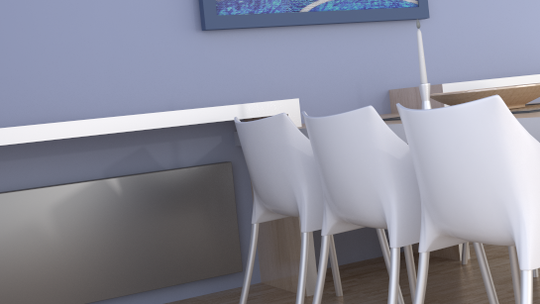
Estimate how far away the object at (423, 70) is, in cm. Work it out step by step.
Edge pixels: (419, 20), (424, 109)
Physical size ~ 30.1 cm
Apparent size = sqrt((424 - 419)**2 + (109 - 20)**2) = 89 px
Focal length ~ 880 px
Depth = focal length * physical size / apparent size = 880 * 30.1 / 89 = 297.6 cm
